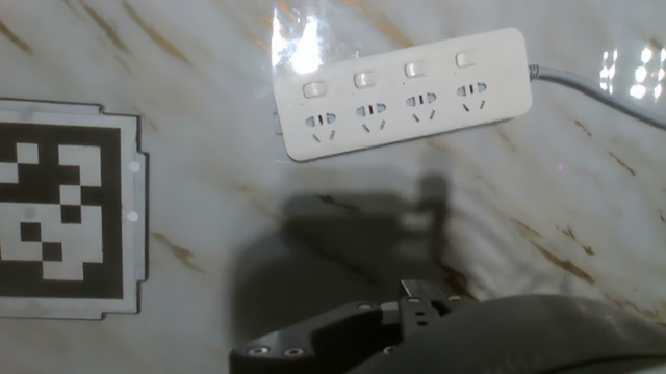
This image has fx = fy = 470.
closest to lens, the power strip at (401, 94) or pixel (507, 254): the power strip at (401, 94)
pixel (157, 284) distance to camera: 16.6 inches
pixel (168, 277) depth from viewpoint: 16.6 inches
